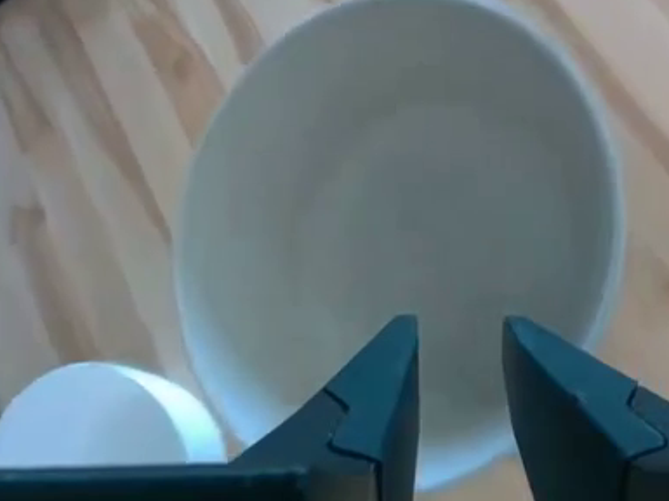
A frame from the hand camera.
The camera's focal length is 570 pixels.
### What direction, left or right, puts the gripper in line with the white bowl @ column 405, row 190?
left

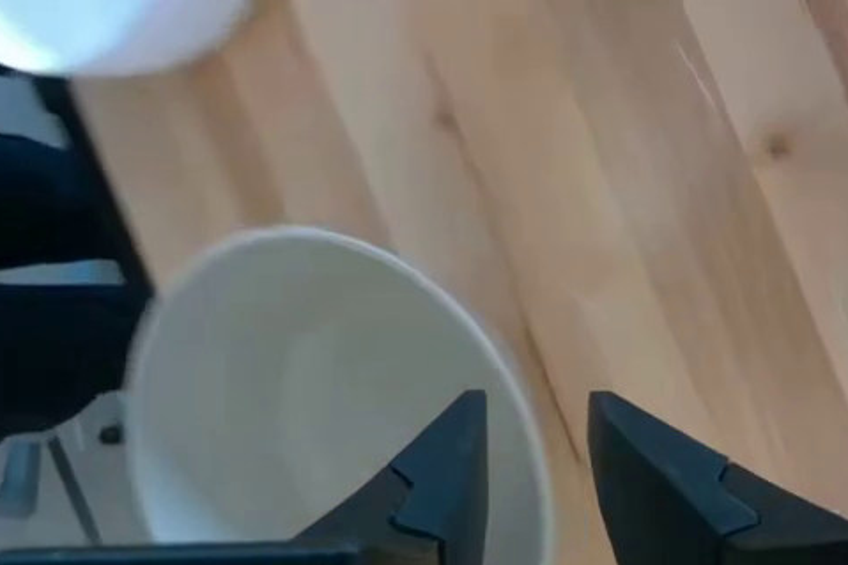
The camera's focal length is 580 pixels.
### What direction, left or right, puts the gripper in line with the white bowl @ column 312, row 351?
left

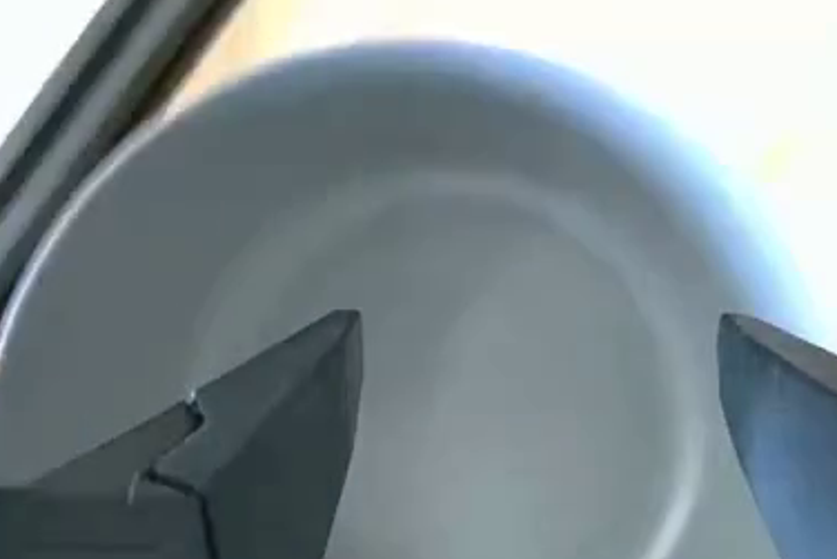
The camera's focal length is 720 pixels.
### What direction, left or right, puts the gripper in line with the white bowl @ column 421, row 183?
left

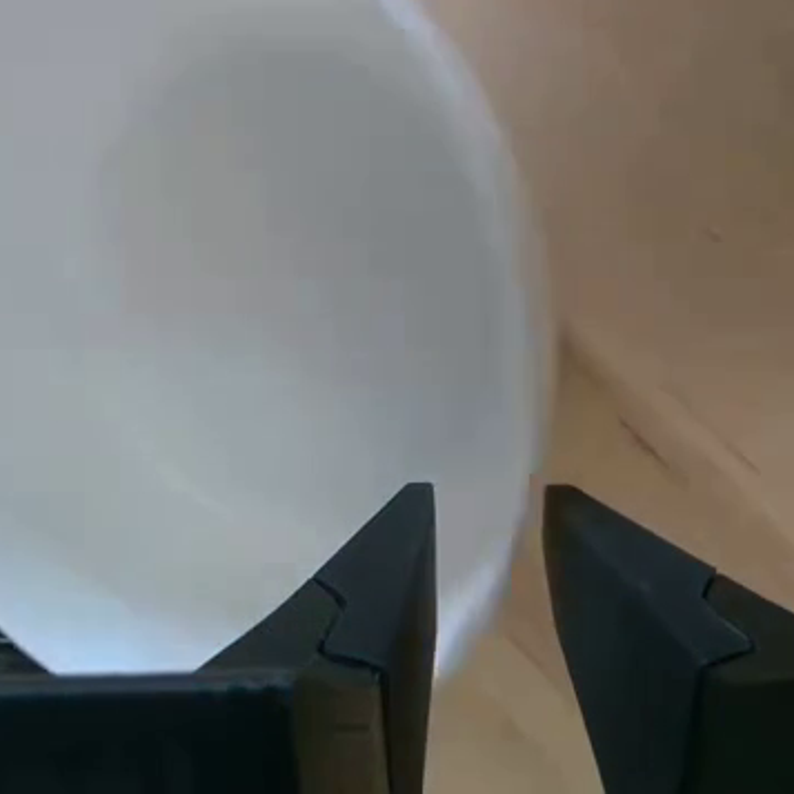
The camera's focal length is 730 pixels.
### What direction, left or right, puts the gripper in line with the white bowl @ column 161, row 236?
left

